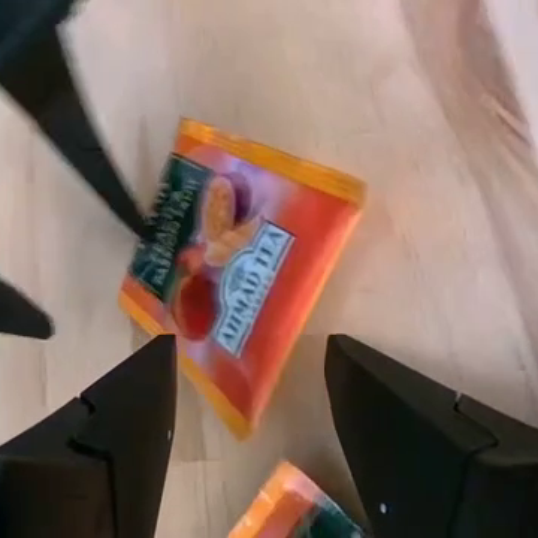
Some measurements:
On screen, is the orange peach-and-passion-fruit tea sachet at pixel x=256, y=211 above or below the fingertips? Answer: above
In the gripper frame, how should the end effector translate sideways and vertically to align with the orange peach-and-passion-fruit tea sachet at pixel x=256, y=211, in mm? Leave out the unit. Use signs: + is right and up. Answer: -1, 29
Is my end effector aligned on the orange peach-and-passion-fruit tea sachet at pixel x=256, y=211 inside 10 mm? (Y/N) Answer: N
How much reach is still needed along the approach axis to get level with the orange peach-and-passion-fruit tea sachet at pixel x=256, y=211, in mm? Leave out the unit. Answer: 11
